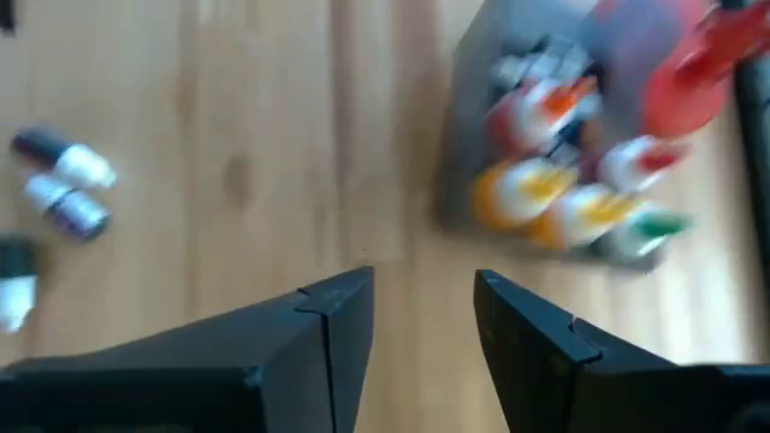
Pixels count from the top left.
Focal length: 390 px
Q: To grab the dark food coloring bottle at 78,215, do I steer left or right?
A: left
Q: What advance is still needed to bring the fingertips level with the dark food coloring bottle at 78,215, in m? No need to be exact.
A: 0.11 metres
